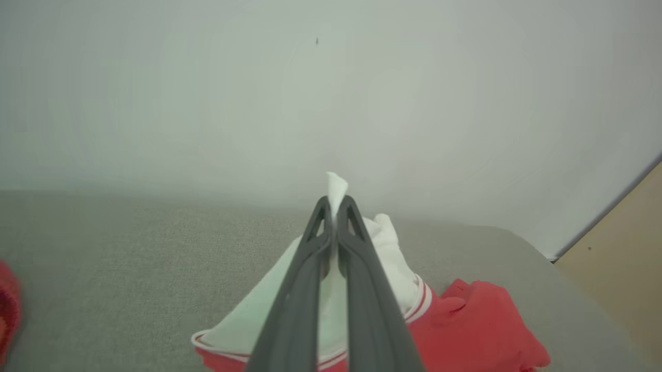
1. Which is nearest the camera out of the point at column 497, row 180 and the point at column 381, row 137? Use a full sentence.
Between the point at column 497, row 180 and the point at column 381, row 137, the lens is nearest to the point at column 381, row 137.
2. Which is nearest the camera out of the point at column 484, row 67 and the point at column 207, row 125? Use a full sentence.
Between the point at column 484, row 67 and the point at column 207, row 125, the lens is nearest to the point at column 207, row 125.
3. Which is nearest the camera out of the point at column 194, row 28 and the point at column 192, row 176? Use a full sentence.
Between the point at column 194, row 28 and the point at column 192, row 176, the lens is nearest to the point at column 194, row 28.
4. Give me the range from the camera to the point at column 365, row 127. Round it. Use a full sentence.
Relative to the camera, the point at column 365, row 127 sits at a depth of 50 cm.
